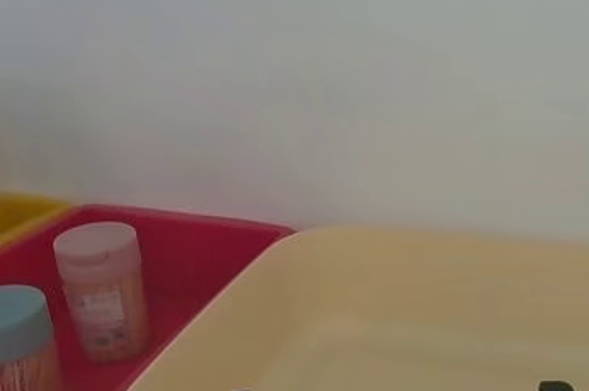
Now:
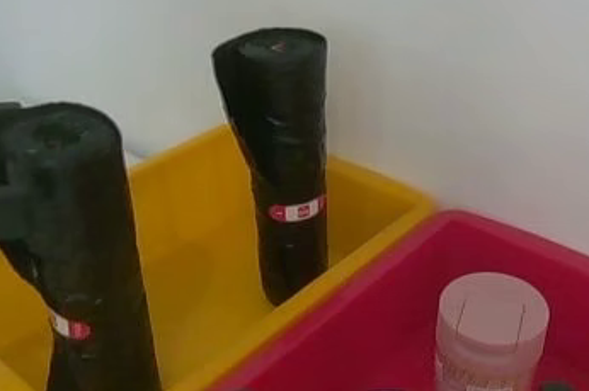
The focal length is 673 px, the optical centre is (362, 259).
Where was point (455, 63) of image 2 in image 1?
[60, 93]
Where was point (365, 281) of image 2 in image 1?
[5, 251]
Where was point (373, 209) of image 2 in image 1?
[29, 223]
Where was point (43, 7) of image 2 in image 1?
out of view
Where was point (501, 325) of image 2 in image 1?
[97, 245]
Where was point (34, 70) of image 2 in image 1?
out of view
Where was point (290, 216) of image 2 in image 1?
out of view
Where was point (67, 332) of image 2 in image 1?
out of view
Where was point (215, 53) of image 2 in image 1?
out of view
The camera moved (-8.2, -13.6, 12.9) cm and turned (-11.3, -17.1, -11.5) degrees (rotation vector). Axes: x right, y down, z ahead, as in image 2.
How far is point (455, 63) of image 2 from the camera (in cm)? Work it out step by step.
Same point in image 1: (60, 93)
Lens distortion: small
Corrected for the turn = (60, 93) rotated by (11.3, 17.1, 11.5) degrees = (315, -76)
Shift in x = 315 − 455 = -140 px
Pixels from centre = 315 − 362 = -47 px
Depth = (focal length × move right − pixels from centre × move ahead) / shift = (673 × (-8.2) − (-47) × 12.9) / (-140) = (-5518.6 − (-606.3)) / (-140) = -4912.3 / (-140) = 35.1 cm
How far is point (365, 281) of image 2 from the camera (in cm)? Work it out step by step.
Same point in image 1: (5, 251)
Lens distortion: small
Corrected for the turn = (5, 251) rotated by (11.3, 17.1, 11.5) degrees = (246, 76)
Shift in y = 76 − 281 = -205 px
Pixels from centre = 76 − 259 = -183 px
Depth = (focal length × move down − pixels from centre × move ahead) / shift = (673 × (-13.6) − (-183) × 12.9) / (-205) = (-9152.8 − (-2360.7)) / (-205) = -6792.1 / (-205) = 33.1 cm
